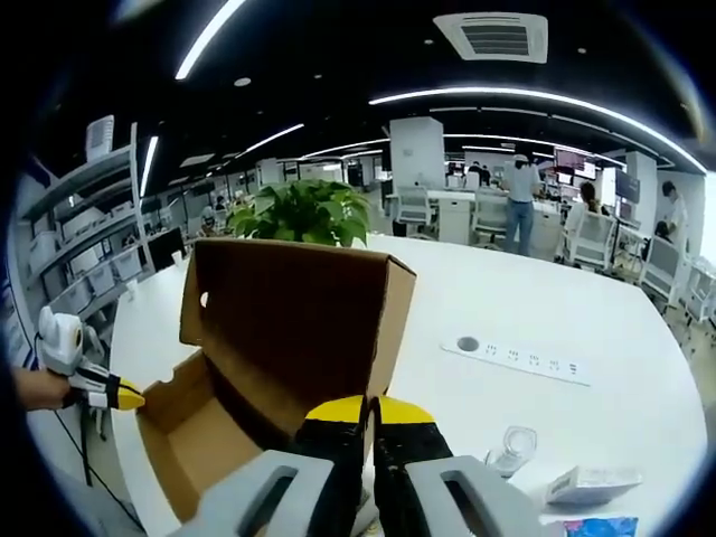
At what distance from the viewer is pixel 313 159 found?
5437mm

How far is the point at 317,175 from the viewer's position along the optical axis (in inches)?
218.67

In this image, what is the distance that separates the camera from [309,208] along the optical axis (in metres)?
0.531

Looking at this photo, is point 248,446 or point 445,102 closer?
point 248,446

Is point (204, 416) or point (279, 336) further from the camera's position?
point (204, 416)

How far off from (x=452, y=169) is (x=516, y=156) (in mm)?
3737

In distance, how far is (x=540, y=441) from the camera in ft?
0.632

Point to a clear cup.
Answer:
(509,450)

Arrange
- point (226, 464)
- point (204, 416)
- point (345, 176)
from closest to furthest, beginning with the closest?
point (226, 464)
point (204, 416)
point (345, 176)

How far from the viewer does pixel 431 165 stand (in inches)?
194.39

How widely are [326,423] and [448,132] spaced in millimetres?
6707

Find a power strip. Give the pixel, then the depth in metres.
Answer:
(520, 360), 0.329 metres

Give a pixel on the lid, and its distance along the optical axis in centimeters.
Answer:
[297, 313], 18.5 centimeters

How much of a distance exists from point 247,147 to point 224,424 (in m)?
6.579

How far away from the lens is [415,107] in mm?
4089

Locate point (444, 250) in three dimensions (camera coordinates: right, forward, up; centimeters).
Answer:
(28.2, 86.5, 14.1)

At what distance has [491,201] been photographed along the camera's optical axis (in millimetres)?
2638

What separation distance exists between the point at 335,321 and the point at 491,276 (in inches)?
23.40

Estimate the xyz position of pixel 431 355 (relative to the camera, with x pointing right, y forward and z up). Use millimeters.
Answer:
(102, 377, -115)

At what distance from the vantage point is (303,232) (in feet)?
1.731
